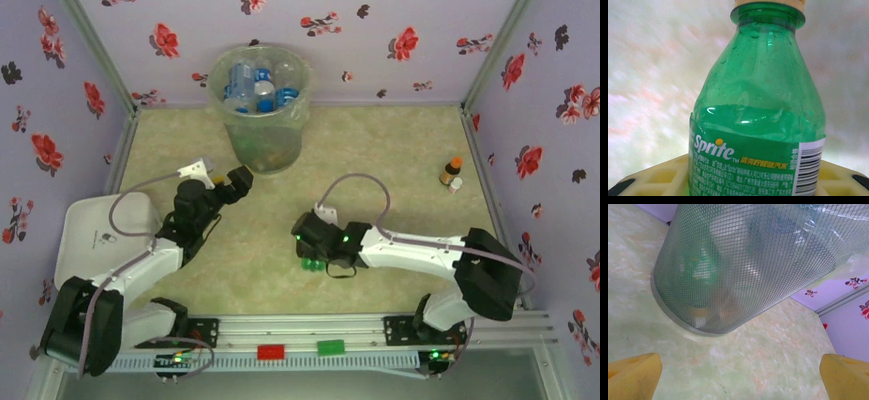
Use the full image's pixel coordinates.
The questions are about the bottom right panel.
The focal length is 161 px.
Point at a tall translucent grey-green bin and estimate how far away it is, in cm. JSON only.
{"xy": [742, 265], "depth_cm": 19.1}
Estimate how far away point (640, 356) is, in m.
0.083
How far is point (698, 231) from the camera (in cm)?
19.4
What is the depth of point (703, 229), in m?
0.190
